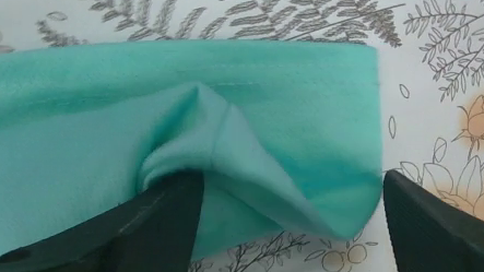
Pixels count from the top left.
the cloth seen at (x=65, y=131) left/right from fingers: 0.069m to the left
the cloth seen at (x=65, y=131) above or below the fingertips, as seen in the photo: above
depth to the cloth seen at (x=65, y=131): 0.132m
